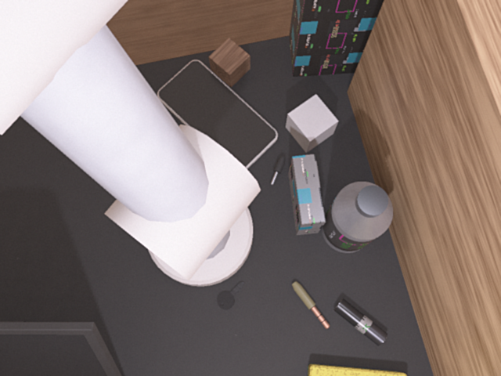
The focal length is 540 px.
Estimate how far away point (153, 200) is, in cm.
40.7
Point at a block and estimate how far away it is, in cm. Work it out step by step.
Pixel: (311, 123)
Edges: (293, 136), (328, 110)
Size in the image = sqrt((328 - 293)**2 + (136 - 110)**2) = 44 px
True size ~ 5.5 cm
Distance from the camera = focal length * true size / size in the image = 540 * 5.5 / 44 = 67.5 cm
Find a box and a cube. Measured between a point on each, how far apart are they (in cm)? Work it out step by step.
Box: pixel (306, 194), depth ~ 60.3 cm
Cube: pixel (229, 62), depth ~ 68.3 cm
Offset across the image ~ 19.0 cm
Depth offset = 68.3 - 60.3 = 8.0 cm
Distance = sqrt(offset across the image**2 + depth offset**2) = sqrt(19.0**2 + 8.0**2) = 20.6 cm
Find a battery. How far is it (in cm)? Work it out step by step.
Pixel: (361, 322)
Edges: (337, 303), (384, 340)
Size in the image = sqrt((384 - 337)**2 + (340 - 303)**2) = 60 px
True size ~ 6.7 cm
Distance from the camera = focal length * true size / size in the image = 540 * 6.7 / 60 = 60.3 cm
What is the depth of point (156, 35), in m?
1.17
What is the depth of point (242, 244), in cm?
62.7
